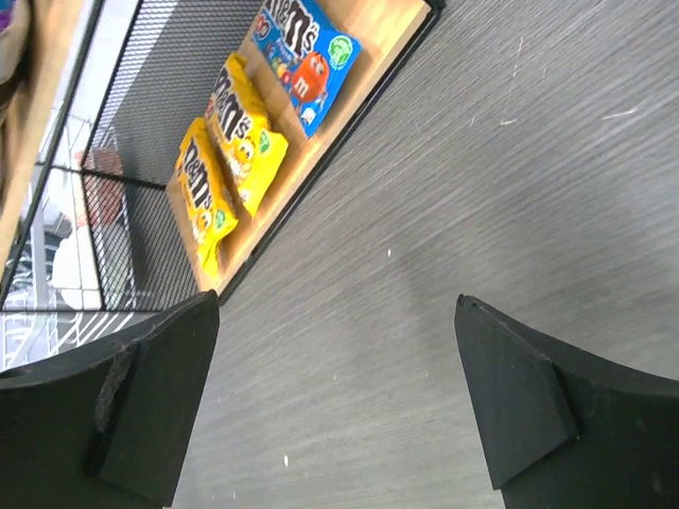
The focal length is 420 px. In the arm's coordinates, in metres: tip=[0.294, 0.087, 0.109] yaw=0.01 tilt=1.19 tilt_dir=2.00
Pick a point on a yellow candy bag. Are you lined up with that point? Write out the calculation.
Yellow candy bag: pixel (253, 151)
Where the gripper would land if it went straight down: (464, 307)
Error right in the image ~ -0.134 m
Error up in the image ~ 0.108 m
Image right, in the arm's axes = (cos(yaw), sin(yaw)) = (cos(0.01), sin(0.01)) = (1.000, 0.010)
Image up, in the arm's axes = (-sin(yaw), cos(yaw)) = (-0.010, 1.000)
Move = error right * image right + error up * image up = -0.134 * (1.000, 0.010) + 0.108 * (-0.010, 1.000) = (-0.135, 0.107) m
New position = tip + move = (0.294, 0.087) + (-0.135, 0.107) = (0.159, 0.194) m
Length of the move = sqrt((-0.135)**2 + 0.107**2) = 0.172 m
Lined up (within 0.02 m)? 0.172 >= 0.02, so no
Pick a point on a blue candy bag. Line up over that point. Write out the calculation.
Blue candy bag: pixel (310, 55)
Where the gripper would land if it went straight down: (464, 307)
Error right in the image ~ -0.077 m
Error up in the image ~ 0.158 m
Image right, in the arm's axes = (cos(yaw), sin(yaw)) = (cos(0.01), sin(0.01)) = (1.000, 0.010)
Image up, in the arm's axes = (-sin(yaw), cos(yaw)) = (-0.010, 1.000)
Move = error right * image right + error up * image up = -0.077 * (1.000, 0.010) + 0.158 * (-0.010, 1.000) = (-0.079, 0.157) m
New position = tip + move = (0.294, 0.087) + (-0.079, 0.157) = (0.215, 0.244) m
Length of the move = sqrt((-0.079)**2 + 0.157**2) = 0.176 m
Lined up before the move (within 0.02 m)? 0.176 >= 0.02, so no
